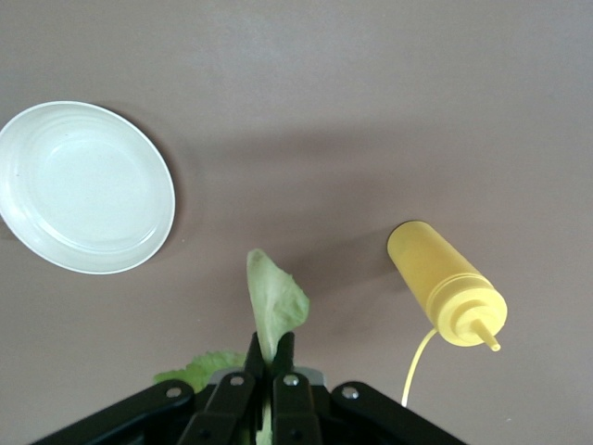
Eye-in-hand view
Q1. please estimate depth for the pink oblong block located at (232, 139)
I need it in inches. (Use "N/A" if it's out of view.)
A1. N/A

Q2. Please report the distance between the lens and point (340, 355). I need it in inches.
A2. 20.4

Q3. Guess how far point (250, 206) is from the lens. I need it in inches.
A3. 17.1

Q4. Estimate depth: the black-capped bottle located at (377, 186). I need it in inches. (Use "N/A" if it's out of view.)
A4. N/A

Q5. What is the distance between the camera and the yellow bottle located at (445, 287)? I need it in inches. (Use "N/A" if it's out of view.)
A5. 12.4

